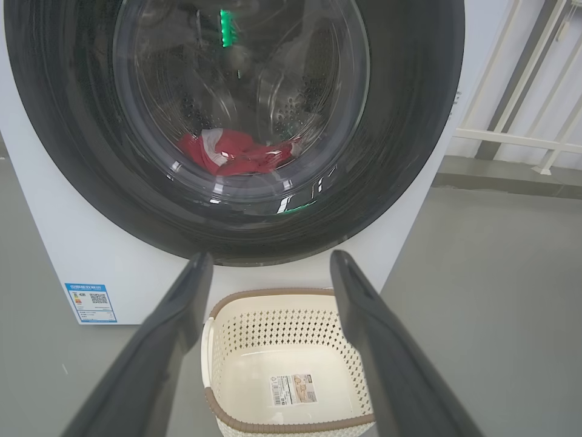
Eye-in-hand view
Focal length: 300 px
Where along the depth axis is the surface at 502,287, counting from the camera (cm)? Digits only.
85.0
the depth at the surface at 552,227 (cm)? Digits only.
113.2
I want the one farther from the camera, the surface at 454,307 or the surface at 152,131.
surface at 454,307
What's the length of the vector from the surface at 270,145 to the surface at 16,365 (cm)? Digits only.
60.4
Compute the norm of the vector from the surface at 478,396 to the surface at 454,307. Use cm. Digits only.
22.5
